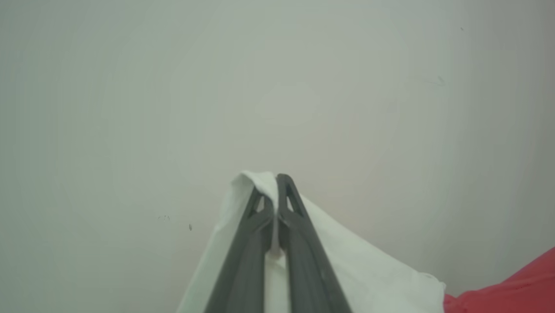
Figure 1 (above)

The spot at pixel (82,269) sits 27.7 centimeters from the camera.
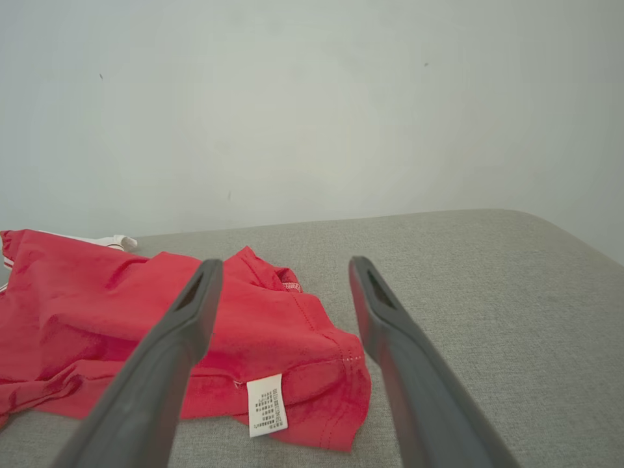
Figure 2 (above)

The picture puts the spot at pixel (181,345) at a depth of 7.6 centimeters.
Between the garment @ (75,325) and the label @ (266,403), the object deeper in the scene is the garment.
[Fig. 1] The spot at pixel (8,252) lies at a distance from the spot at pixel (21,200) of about 6.4 centimeters.
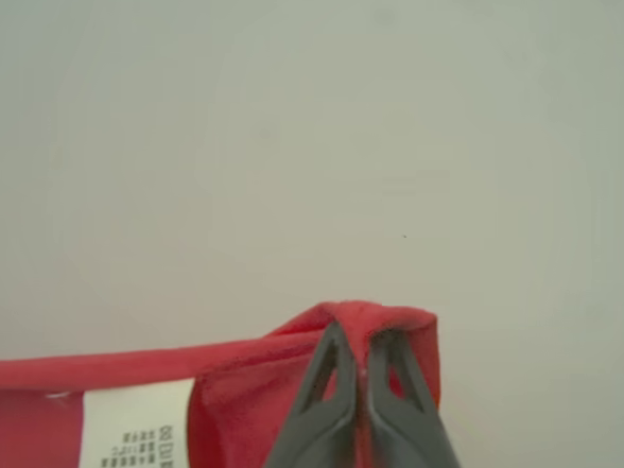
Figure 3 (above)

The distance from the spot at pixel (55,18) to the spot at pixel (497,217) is 22.8 centimeters.
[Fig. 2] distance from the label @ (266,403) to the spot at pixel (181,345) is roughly 14.3 centimeters
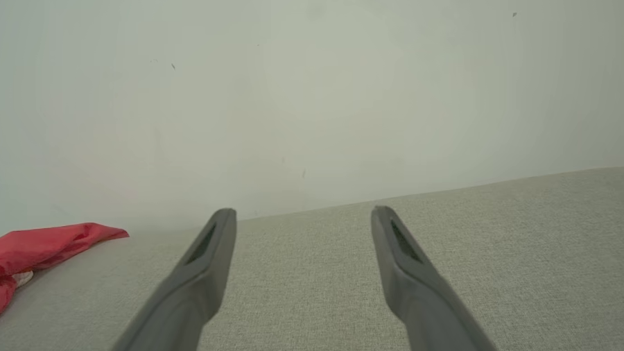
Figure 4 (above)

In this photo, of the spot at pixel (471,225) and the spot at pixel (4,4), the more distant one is the spot at pixel (4,4).
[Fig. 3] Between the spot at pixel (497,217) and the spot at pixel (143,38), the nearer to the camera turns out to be the spot at pixel (497,217).
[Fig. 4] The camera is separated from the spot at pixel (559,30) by 53.6 centimeters.
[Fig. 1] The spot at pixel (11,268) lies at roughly 24.6 centimeters from the camera.
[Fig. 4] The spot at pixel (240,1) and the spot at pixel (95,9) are 27.3 centimeters apart.
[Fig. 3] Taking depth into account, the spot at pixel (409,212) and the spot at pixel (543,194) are 6.0 centimeters apart.
